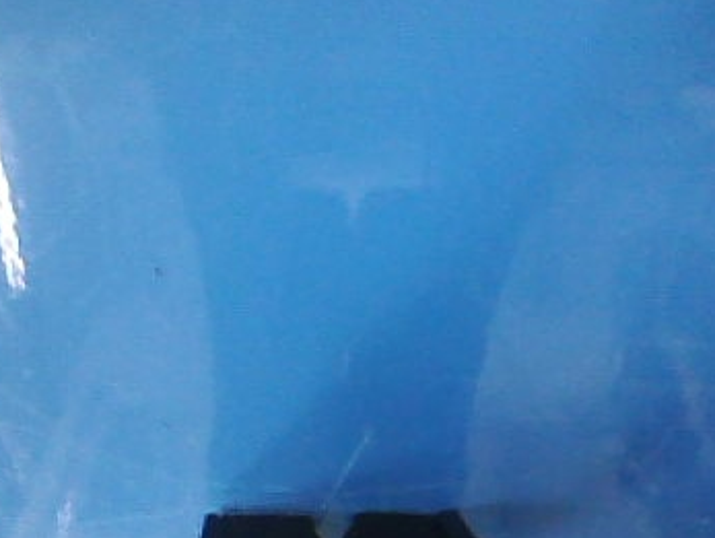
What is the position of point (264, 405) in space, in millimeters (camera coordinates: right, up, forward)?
(-9, -14, 104)

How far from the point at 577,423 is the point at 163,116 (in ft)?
0.171

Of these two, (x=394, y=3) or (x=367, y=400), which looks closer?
(x=394, y=3)

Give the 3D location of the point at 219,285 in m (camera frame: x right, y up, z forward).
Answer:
(-0.013, -0.002, 0.096)

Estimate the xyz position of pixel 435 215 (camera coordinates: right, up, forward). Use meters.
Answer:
(0.007, 0.005, 0.093)

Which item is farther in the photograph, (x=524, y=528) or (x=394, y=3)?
(x=524, y=528)

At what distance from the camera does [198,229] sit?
9.2 cm

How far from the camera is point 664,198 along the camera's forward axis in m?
0.091

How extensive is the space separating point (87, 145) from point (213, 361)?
0.026 metres

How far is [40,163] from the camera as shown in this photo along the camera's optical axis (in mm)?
88

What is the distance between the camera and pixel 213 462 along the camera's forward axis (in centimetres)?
10.9

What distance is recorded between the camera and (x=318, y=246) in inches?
3.69

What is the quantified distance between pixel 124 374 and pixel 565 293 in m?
0.044

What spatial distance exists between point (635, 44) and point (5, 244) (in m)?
0.057

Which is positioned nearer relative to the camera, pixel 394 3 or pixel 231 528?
pixel 394 3

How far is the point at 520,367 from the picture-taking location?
103 mm

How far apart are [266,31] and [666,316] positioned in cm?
4.7

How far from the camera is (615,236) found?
3.68 inches

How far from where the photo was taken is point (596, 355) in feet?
0.331

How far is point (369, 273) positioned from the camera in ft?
0.316
